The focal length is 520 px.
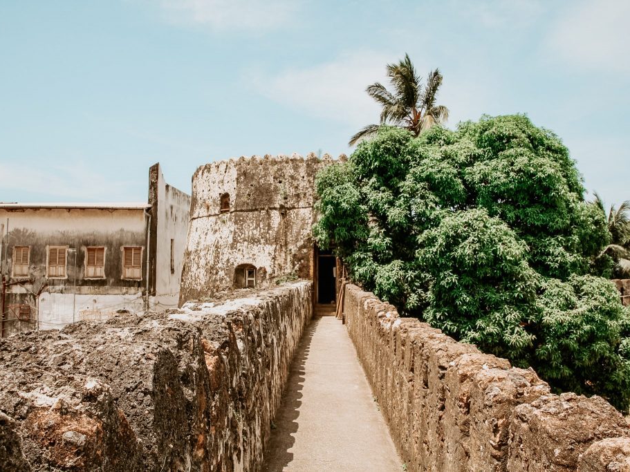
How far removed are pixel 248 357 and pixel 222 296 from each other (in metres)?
5.43

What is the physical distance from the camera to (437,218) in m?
17.3

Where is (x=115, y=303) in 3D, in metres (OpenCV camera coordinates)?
(-9.58, 3.21, 24.93)

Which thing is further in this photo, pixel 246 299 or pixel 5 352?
pixel 246 299

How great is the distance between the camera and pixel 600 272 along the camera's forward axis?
22.7m

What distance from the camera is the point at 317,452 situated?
22.9 ft

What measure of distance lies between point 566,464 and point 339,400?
7335mm

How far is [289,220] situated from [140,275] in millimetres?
7909

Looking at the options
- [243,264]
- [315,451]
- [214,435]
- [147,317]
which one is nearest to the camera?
[214,435]

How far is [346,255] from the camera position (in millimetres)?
20220

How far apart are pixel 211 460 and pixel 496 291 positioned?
13508 millimetres

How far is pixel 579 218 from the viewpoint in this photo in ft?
56.4

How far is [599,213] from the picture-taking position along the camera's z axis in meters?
18.4

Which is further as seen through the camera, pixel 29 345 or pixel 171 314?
pixel 171 314

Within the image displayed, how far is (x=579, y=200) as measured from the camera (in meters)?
18.3

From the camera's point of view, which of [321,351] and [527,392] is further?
[321,351]

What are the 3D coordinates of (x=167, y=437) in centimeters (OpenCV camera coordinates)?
(-72, 99, 256)

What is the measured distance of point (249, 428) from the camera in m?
5.25

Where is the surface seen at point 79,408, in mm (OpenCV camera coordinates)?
(-848, 621, 1876)

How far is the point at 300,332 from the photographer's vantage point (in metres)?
15.3

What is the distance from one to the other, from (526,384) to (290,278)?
19641 mm

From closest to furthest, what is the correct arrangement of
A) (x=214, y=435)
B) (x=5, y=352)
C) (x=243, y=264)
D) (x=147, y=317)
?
(x=5, y=352) < (x=214, y=435) < (x=147, y=317) < (x=243, y=264)

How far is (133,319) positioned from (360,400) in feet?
19.9
